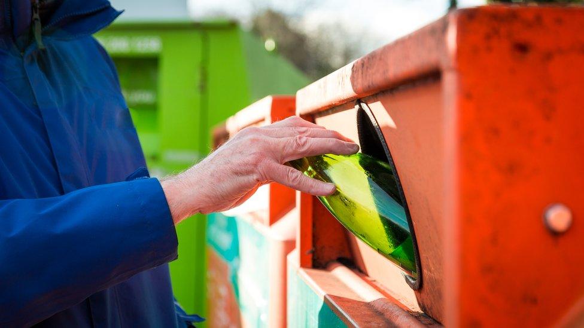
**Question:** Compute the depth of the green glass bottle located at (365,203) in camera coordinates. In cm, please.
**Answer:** It's 93.9 centimetres away.

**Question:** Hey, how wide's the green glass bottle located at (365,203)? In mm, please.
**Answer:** I'd say 82 millimetres.

